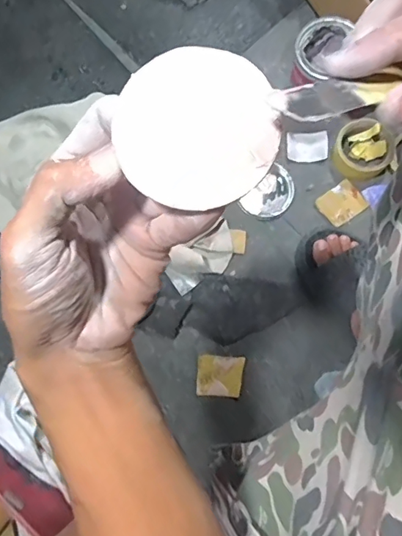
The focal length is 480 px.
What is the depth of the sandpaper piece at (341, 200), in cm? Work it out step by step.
Edges: (323, 216), (359, 191)
Real span ≈ 6.9 cm
Span in pixels = sqrt((359 - 323)^2 + (216 - 191)^2) = 44 px
Distance from the camera = focal length * real span / span in pixels = 480 * 6.9 / 44 = 75.3 cm
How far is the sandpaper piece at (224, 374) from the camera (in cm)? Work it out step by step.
Edges: (196, 375), (243, 375)
Real span ≈ 7.0 cm
Span in pixels = 243 - 196 = 47 px
Distance from the camera = focal length * real span / span in pixels = 480 * 7.0 / 47 = 71.5 cm
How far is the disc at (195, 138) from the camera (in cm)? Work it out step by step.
Edges: (110, 132), (280, 132)
Real span ≈ 6.7 cm
Span in pixels = 280 - 110 = 170 px
Distance from the camera = focal length * real span / span in pixels = 480 * 6.7 / 170 = 18.9 cm
